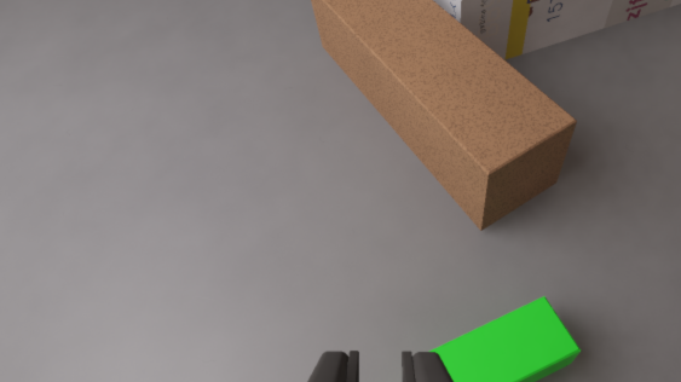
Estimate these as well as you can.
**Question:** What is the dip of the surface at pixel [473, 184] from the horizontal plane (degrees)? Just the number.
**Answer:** 90

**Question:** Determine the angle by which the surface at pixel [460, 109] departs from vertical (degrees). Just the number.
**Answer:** 90

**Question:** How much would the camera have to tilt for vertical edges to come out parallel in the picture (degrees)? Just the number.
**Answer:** 57

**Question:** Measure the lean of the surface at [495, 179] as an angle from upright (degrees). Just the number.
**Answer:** 0

